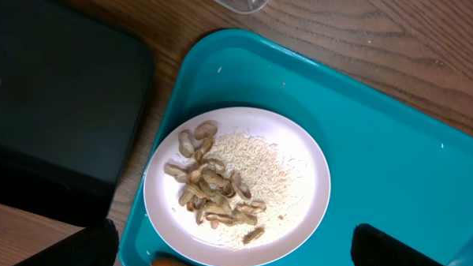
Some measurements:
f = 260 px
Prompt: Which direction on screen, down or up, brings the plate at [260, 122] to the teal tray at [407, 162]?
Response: down

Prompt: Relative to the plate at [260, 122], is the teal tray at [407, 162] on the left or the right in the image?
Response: right

